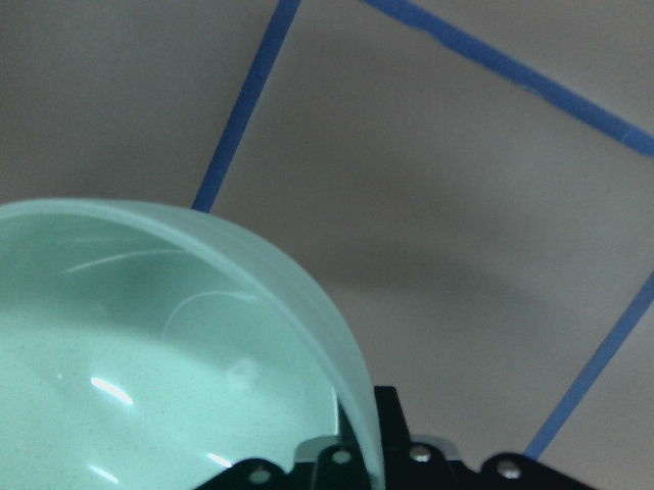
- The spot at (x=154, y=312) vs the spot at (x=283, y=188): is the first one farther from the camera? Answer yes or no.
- No
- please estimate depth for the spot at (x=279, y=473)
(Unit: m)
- 0.107 m
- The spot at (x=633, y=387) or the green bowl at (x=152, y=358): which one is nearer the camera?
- The green bowl at (x=152, y=358)
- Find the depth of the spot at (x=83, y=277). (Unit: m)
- 0.184 m
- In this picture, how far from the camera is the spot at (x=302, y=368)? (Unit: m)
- 0.189 m
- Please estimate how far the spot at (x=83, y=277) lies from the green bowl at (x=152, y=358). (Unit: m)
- 0.042 m
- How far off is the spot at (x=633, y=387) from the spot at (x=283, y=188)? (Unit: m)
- 0.222 m
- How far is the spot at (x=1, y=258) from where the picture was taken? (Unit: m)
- 0.166 m
